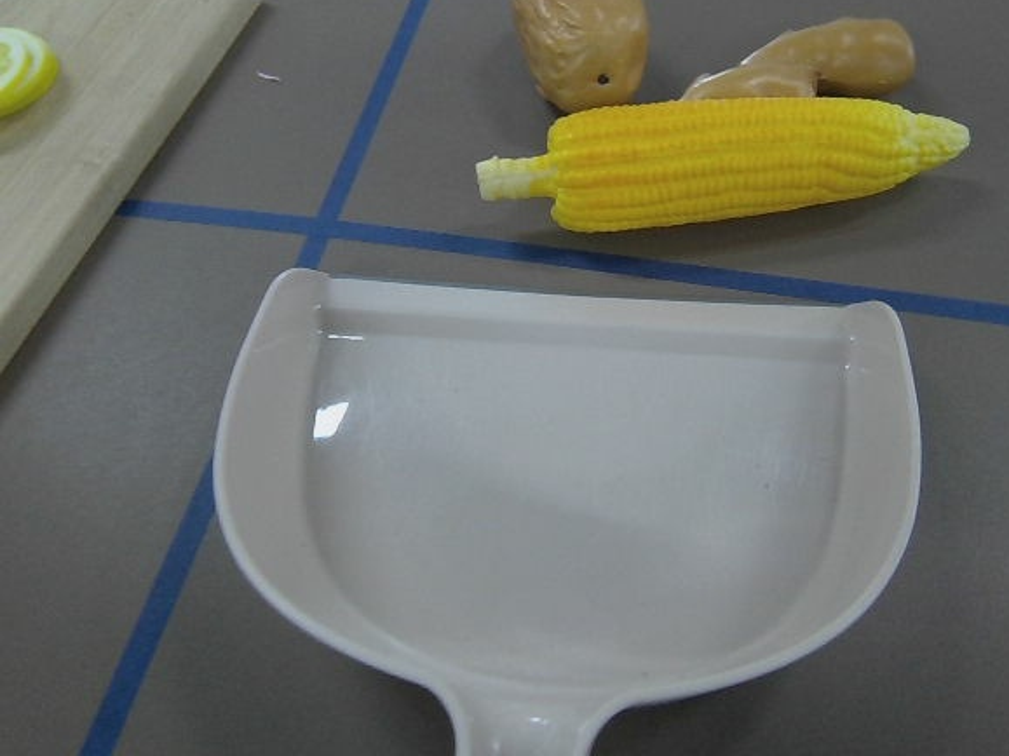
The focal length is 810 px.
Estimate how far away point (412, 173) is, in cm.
37.9
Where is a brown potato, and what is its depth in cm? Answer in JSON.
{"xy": [579, 11], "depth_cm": 36.0}
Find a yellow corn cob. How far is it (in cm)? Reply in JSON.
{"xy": [675, 162], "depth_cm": 32.2}
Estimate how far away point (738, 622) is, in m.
0.263
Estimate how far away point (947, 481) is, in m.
0.291
